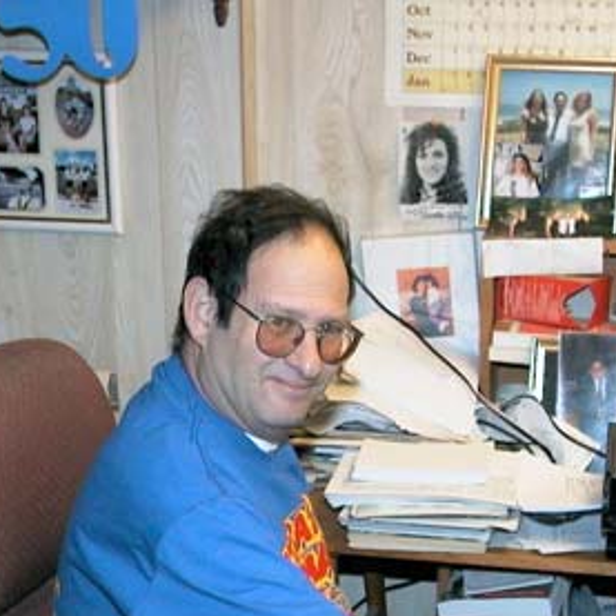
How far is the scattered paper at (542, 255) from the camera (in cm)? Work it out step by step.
Edges: (480, 258), (604, 257)
Actual size ≈ 21.4 cm
Apparent size = √((604 − 480)² + (258 − 257)²) = 124 px
Focal length ≈ 1380 px
Depth = focal length × actual size / apparent size = 1380 × 21.4 / 124 = 238.2 cm
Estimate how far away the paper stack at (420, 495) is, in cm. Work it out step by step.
Edges: (323, 493), (514, 501)
Actual size ≈ 27.8 cm
Apparent size = √((514 − 323)² + (501 − 493)²) = 191 px
Depth = focal length × actual size / apparent size = 1380 × 27.8 / 191 = 200.9 cm
